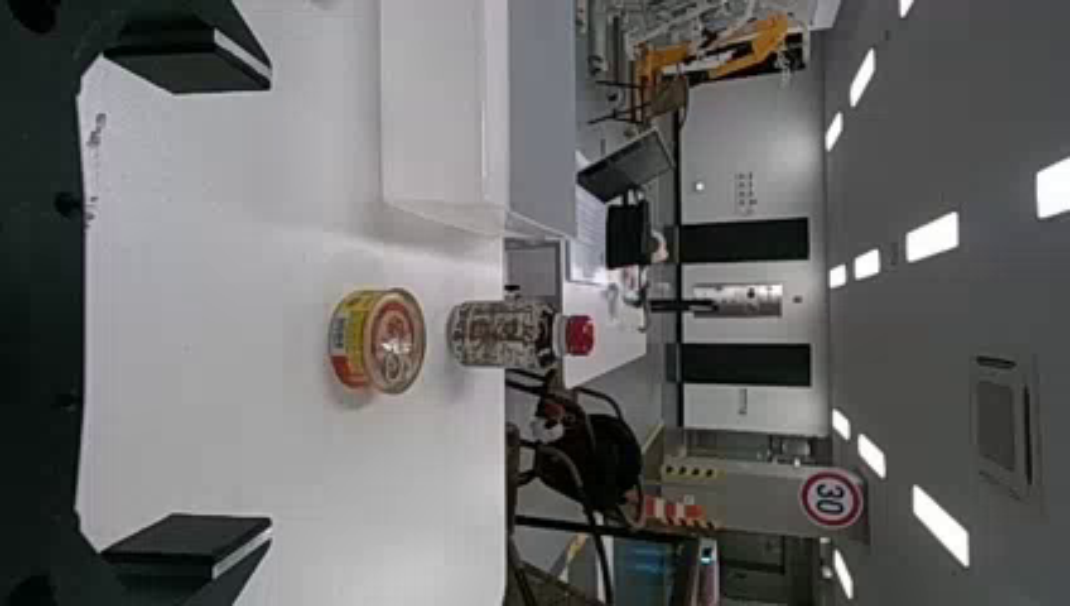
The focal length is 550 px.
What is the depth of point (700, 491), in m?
7.44
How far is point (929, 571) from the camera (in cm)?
451.4
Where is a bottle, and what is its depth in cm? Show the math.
Position in the image: (511, 334)
Edges: (450, 324), (591, 339)
Apparent size = √((591 - 450)² + (339 - 324)²) = 142 px
Real size ≈ 13.5 cm
Depth = focal length · real size / apparent size = 550 · 13.5 / 142 = 52.3 cm
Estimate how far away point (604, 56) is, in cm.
445.7
